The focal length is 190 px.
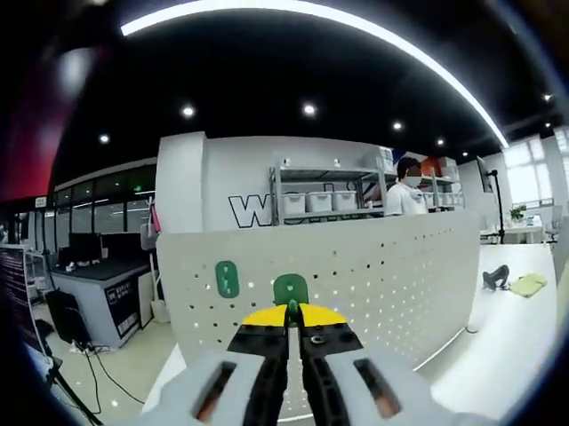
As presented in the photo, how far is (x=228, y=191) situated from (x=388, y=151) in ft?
8.578

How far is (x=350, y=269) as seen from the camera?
0.751 ft

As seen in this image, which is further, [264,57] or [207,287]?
[264,57]

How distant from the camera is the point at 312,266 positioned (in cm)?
21.9

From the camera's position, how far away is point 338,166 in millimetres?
2360

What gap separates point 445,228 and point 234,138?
2938mm

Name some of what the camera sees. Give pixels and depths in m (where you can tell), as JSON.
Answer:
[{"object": "standing person", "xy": [408, 198], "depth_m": 1.399}, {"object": "green hook", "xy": [291, 290], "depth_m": 0.132}, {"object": "yellow cloth", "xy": [529, 284]}, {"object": "white perforated mounting plate", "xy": [373, 274], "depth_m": 0.236}]

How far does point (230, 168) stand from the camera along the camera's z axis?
261.5 centimetres

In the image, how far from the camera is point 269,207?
8.806 ft

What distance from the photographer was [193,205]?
218.6 cm

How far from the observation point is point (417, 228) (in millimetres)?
259

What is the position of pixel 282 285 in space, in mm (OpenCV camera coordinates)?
(-5, 51, 134)

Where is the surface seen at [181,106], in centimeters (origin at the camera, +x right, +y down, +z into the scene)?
(-151.6, -155.7, 199.0)

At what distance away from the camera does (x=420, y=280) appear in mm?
256

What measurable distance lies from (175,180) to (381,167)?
114.07 inches

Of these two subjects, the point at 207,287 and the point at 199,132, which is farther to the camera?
the point at 199,132

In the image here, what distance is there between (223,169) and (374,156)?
2.347 m

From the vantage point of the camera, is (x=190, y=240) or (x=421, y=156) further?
(x=421, y=156)
